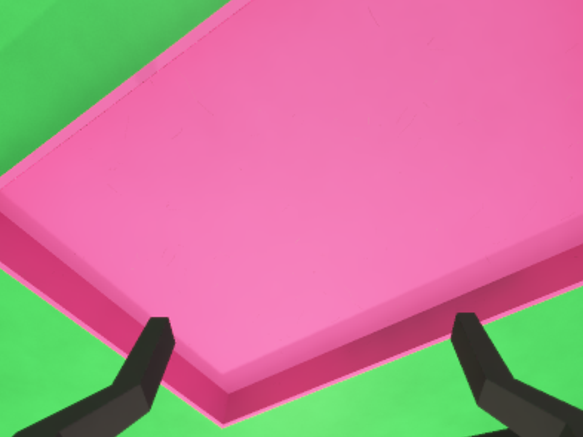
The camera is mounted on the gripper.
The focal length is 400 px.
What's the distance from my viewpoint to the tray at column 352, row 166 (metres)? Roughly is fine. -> 0.20 metres.
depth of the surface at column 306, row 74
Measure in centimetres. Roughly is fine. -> 17 centimetres.
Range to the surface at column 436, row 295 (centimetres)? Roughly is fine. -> 24 centimetres.
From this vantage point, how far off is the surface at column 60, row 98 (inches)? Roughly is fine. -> 7 inches.
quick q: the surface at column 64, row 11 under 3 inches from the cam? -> No.
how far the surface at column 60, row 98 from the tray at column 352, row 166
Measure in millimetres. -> 137 millimetres.
